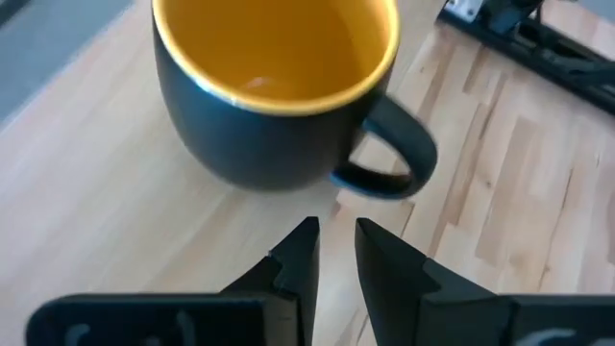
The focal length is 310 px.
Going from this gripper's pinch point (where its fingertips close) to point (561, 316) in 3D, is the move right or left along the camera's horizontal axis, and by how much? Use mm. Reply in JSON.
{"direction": "right", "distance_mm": 19}

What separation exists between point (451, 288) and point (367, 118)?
0.071 m

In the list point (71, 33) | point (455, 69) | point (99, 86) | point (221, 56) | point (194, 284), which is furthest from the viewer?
point (71, 33)

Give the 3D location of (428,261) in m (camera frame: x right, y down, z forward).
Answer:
(0.027, 0.020, 0.072)

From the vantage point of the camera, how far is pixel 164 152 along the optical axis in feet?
0.644

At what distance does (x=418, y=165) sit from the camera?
12.1 centimetres

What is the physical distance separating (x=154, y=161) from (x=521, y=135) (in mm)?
458

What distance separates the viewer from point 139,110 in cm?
20.1

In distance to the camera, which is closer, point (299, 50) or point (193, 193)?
point (299, 50)

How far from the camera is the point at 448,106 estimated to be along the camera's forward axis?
422mm

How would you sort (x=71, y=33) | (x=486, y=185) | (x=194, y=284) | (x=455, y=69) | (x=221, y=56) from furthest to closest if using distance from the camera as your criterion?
1. (x=71, y=33)
2. (x=455, y=69)
3. (x=486, y=185)
4. (x=194, y=284)
5. (x=221, y=56)

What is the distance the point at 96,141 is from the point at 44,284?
0.084 meters

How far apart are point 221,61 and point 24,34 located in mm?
1551

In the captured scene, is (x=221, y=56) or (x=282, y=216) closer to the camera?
(x=221, y=56)

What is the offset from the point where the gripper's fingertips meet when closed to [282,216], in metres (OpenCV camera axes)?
(-0.027, 0.006, 0.088)

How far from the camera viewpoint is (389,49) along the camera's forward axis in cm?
11.0

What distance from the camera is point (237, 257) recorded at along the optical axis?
0.186 meters

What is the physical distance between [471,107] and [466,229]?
0.172 meters

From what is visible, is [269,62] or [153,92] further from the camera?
[153,92]

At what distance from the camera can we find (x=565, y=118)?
0.449 meters

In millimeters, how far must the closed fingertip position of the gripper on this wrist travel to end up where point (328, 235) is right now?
242

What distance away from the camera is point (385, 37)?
0.382ft

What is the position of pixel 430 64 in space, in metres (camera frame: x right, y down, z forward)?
(0.171, -0.157, 0.437)

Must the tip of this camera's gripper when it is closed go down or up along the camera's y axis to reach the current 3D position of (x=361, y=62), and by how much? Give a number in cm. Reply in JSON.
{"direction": "up", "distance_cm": 6.7}

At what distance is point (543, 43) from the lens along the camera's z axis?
454 mm

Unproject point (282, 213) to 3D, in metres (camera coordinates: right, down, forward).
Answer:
(-0.017, 0.024, 0.198)

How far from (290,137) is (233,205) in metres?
0.102
